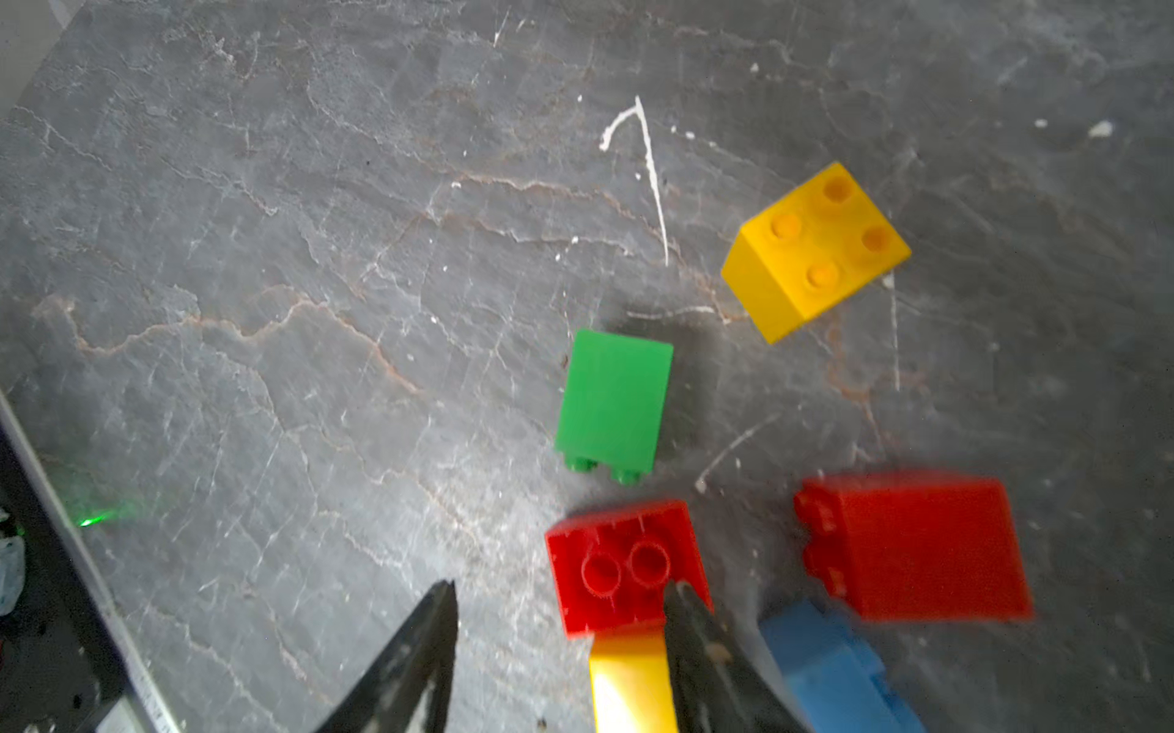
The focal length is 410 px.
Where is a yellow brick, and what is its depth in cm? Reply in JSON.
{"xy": [821, 242], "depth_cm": 11.4}
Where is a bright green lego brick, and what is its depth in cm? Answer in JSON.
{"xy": [617, 375], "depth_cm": 13.0}
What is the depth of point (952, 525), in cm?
10.7
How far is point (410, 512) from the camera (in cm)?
17.4
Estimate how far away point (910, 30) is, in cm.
15.1
